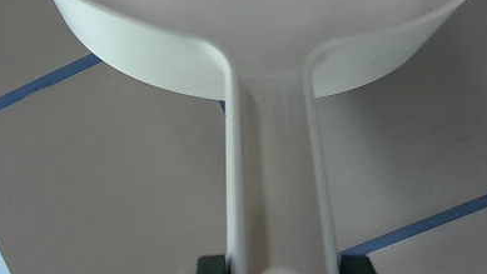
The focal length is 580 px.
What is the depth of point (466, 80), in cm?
46.4
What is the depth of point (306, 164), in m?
0.17
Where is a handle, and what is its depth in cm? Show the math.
Location: (281, 240)
Edges: (228, 232), (332, 226)
Size in pixels = sqrt((332 - 228)^2 + (232 - 226)^2) = 104 px
Physical size: about 2.7 cm
Depth = focal length * physical size / size in pixels = 580 * 2.7 / 104 = 15.1 cm
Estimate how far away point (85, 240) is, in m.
0.51
